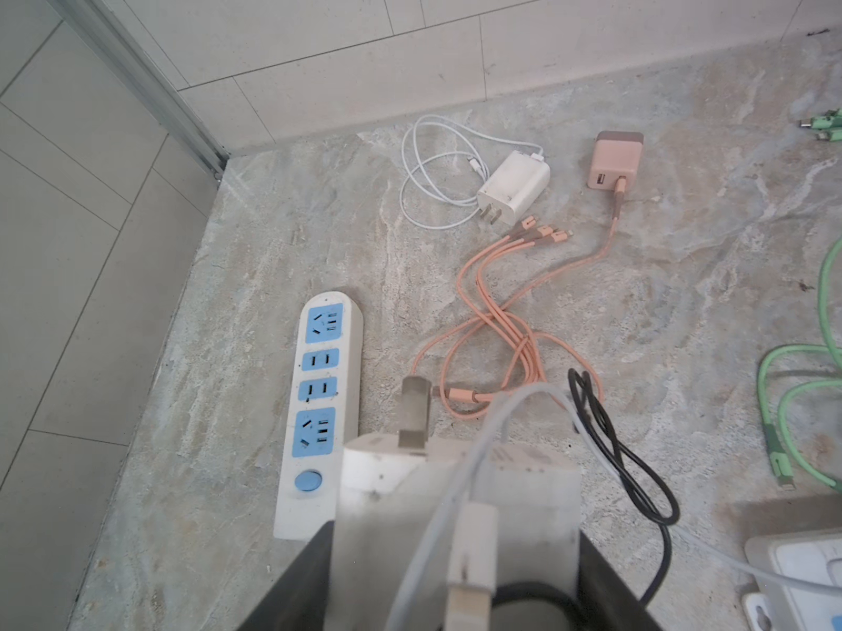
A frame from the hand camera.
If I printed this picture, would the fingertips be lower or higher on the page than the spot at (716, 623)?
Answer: The fingertips are higher in the picture.
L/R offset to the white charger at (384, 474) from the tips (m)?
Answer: Roughly 0.01 meters to the left for the white charger at (384, 474).
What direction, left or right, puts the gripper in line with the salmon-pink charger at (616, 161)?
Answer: Hmm, right.
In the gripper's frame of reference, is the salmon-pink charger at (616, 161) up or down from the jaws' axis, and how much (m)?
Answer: The up/down move of the end effector in its own frame that lines it up with the salmon-pink charger at (616, 161) is 0.08 meters up.
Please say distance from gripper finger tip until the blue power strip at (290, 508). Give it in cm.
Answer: I'd put it at 21 centimeters.
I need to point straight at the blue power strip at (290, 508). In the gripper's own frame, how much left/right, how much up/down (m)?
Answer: To center the blue power strip at (290, 508) on the tool axis, the gripper moves 0.11 meters to the left and 0.13 meters down.
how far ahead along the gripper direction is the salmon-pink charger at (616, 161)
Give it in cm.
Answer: Around 30 centimeters forward.
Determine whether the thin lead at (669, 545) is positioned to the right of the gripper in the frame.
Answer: Yes
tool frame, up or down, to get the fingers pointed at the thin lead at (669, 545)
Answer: In the tool frame, the vertical direction toward the thin lead at (669, 545) is down.
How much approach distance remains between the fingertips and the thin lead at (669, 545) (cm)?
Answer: Looks like 8 centimeters.
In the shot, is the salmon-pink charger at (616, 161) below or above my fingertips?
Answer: In the shot, the salmon-pink charger at (616, 161) is above the fingertips.
